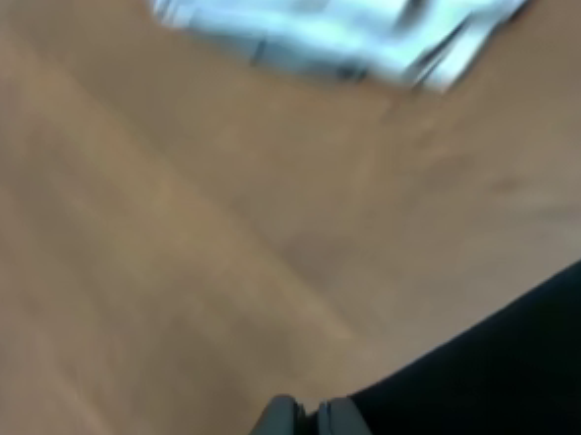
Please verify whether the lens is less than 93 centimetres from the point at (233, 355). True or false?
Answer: true
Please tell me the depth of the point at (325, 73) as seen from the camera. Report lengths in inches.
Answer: 17.1 inches
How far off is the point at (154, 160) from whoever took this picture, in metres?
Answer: 0.496 metres
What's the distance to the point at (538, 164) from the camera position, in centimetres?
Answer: 33.9 centimetres
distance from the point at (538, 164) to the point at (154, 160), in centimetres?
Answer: 28.5 centimetres
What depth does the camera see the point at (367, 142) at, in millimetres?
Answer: 400 millimetres
